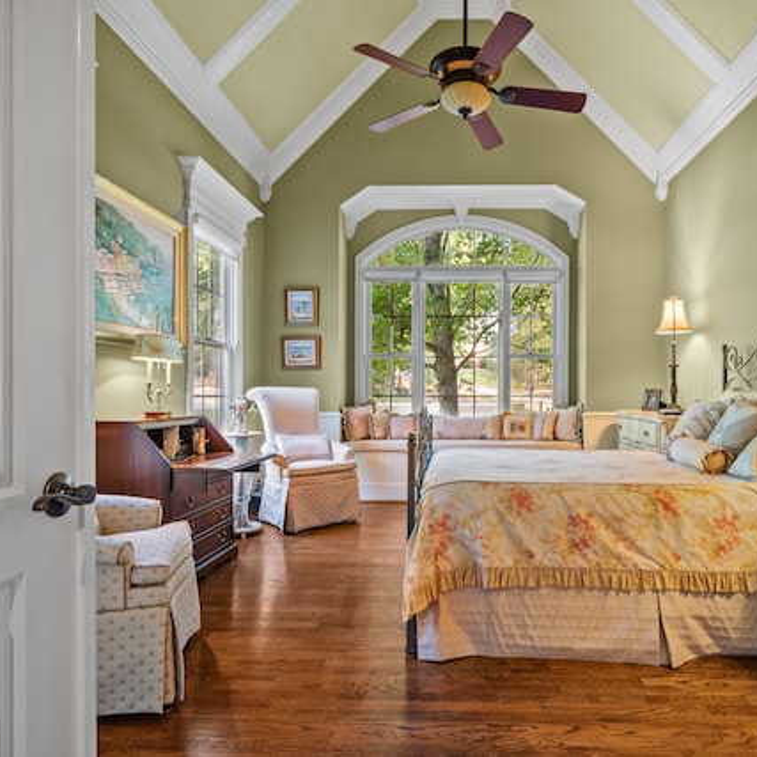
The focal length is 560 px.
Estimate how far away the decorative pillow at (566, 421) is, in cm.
569.1
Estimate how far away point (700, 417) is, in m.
3.227
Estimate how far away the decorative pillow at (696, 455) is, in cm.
271.8
